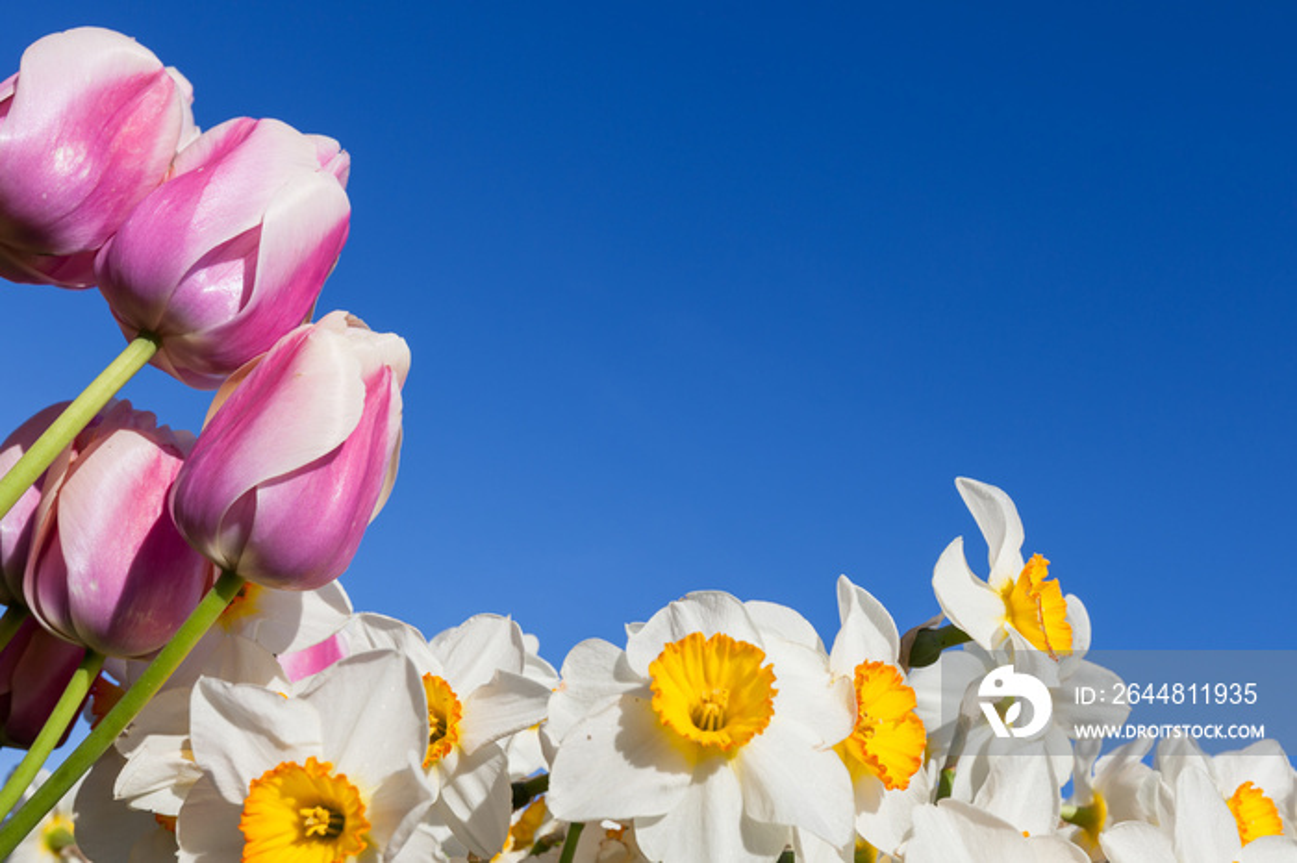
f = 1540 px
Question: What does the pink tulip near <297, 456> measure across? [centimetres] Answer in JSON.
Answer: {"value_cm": 4}

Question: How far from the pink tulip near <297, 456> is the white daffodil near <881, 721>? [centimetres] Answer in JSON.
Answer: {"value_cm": 17}

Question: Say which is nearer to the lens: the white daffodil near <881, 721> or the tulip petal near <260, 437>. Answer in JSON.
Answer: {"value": "tulip petal"}

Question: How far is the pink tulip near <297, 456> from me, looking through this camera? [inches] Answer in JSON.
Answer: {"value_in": 14}

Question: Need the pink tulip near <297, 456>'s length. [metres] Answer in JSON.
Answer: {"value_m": 0.06}

